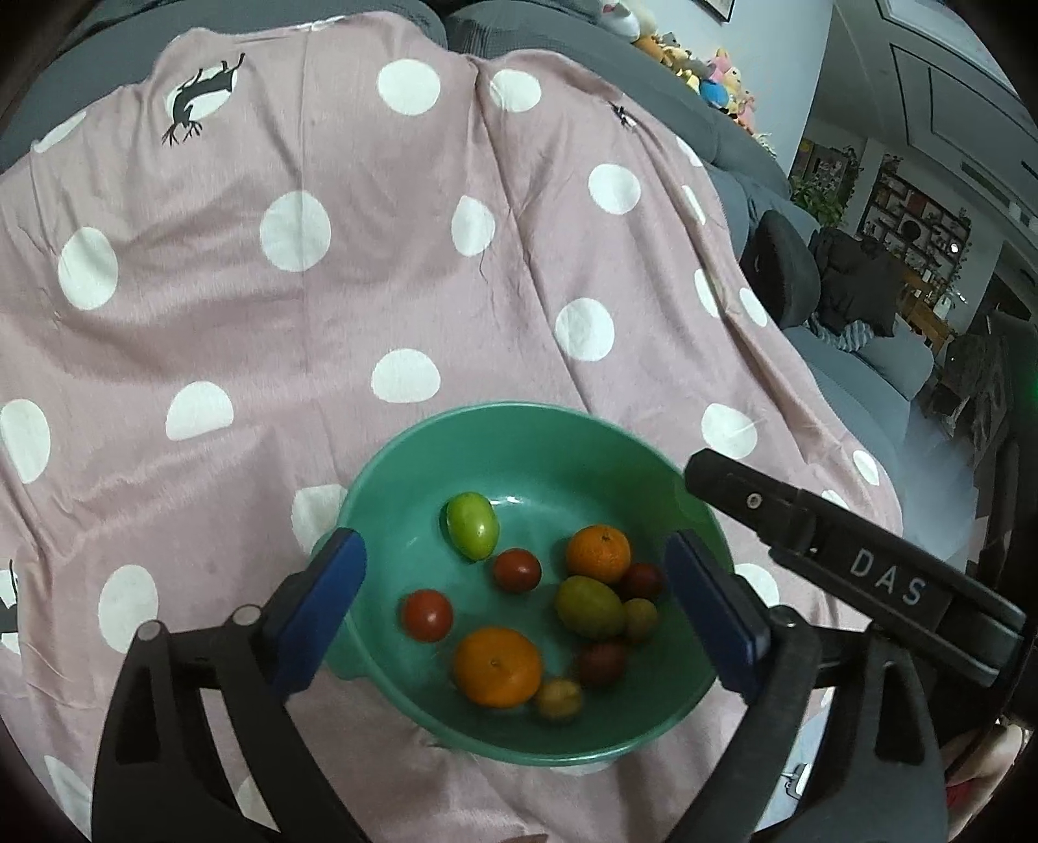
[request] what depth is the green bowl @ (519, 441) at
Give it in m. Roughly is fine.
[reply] It's roughly 0.26 m from the lens.
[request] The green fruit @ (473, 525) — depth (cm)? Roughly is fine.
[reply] The green fruit @ (473, 525) sits about 24 cm away.
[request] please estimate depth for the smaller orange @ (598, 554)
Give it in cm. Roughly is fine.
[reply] That's 23 cm.
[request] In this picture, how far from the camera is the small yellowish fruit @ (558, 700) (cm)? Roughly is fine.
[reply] 17 cm or so.
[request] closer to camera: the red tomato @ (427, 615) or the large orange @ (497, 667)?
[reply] Going with the large orange.
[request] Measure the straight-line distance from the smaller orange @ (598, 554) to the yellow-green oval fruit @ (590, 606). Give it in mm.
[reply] Approximately 36 mm.
